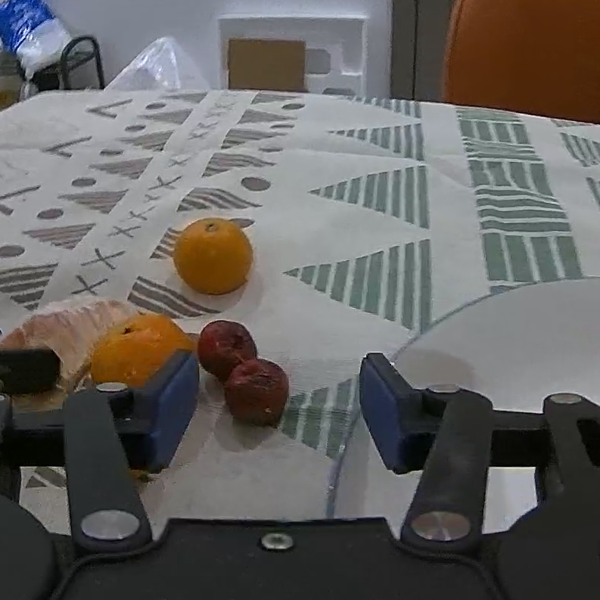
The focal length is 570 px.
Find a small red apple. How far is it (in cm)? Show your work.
Pixel: (255, 389)
Opposite edges: (224, 387), (287, 396)
Apparent size = √((287 − 224)² + (396 − 387)²) = 64 px
Physical size ≈ 2.4 cm
Distance = focal length × physical size ÷ apparent size = 570 × 2.4 ÷ 64 = 21.4 cm
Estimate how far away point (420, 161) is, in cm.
37.6
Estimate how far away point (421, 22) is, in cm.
153.2
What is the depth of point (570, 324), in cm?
20.0
